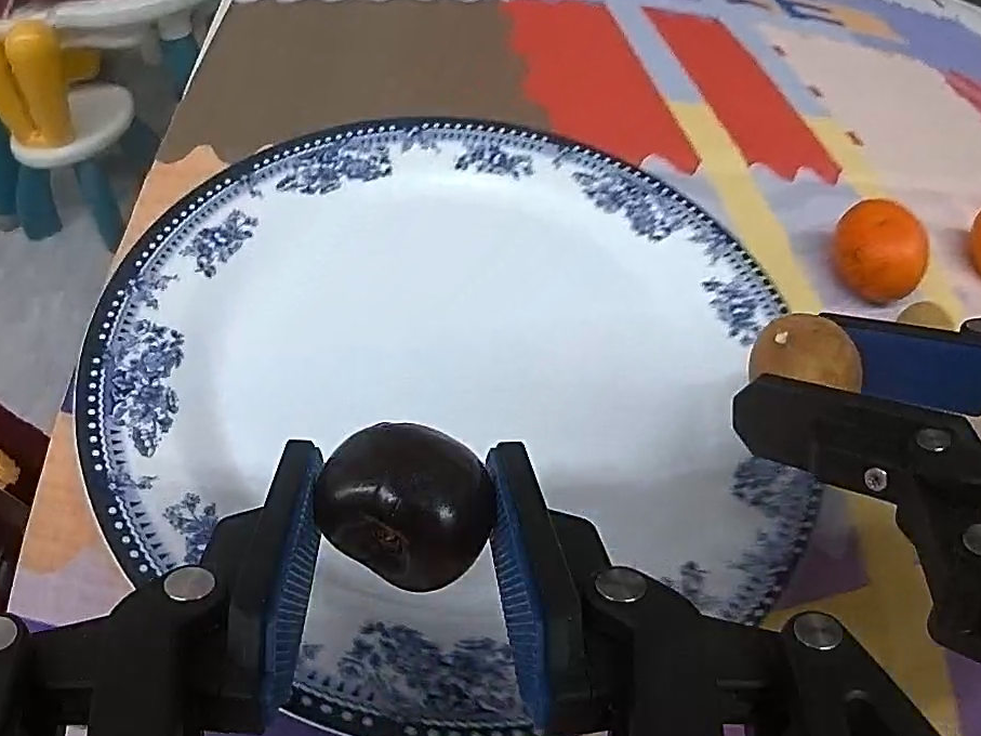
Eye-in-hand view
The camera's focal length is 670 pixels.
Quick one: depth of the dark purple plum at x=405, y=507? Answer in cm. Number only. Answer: 10.1
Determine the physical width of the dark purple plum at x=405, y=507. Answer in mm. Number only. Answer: 29
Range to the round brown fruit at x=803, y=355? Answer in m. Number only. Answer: 0.126
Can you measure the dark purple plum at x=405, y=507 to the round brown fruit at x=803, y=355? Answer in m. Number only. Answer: 0.092
